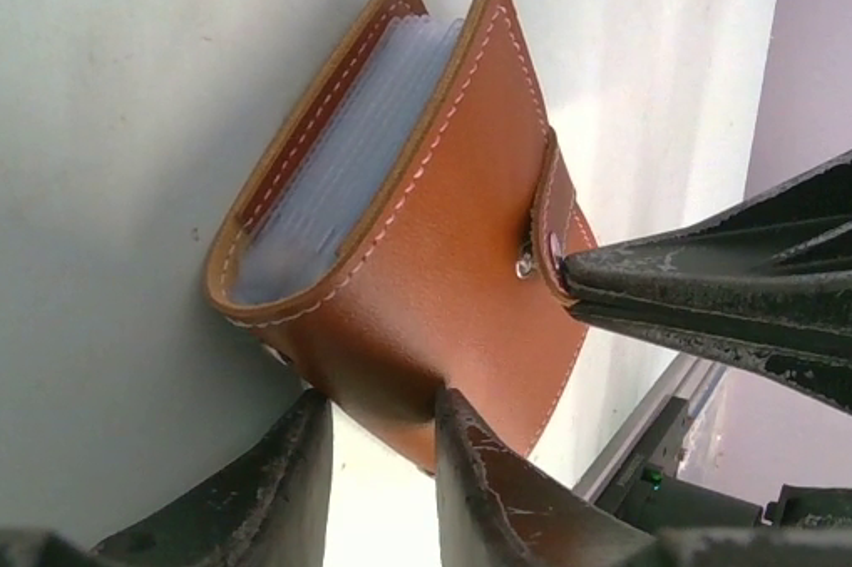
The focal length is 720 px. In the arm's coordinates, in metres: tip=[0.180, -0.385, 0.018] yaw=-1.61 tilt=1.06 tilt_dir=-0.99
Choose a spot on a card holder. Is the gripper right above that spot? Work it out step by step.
Card holder: at (405, 224)
Going straight down, the gripper lands at: (332, 389)
Offset right in the image ≈ -0.017 m, ignoring height (the point only appears right of the landing spot because of the viewpoint)
Offset up in the image ≈ 0.043 m
Image right, in the arm's axes = (cos(yaw), sin(yaw)) = (cos(-1.61), sin(-1.61)) = (-0.039, -0.999)
Image up, in the arm's axes = (-sin(yaw), cos(yaw)) = (0.999, -0.039)
Move = offset right * image right + offset up * image up = -0.017 * (-0.039, -0.999) + 0.043 * (0.999, -0.039) = (0.044, 0.015) m
Goal = tip + move = (0.180, -0.385) + (0.044, 0.015) = (0.224, -0.370) m
Distance to move = sqrt(0.044^2 + 0.015^2) = 0.046 m
Lined up (within 0.02 m)? 0.046 >= 0.02, so no
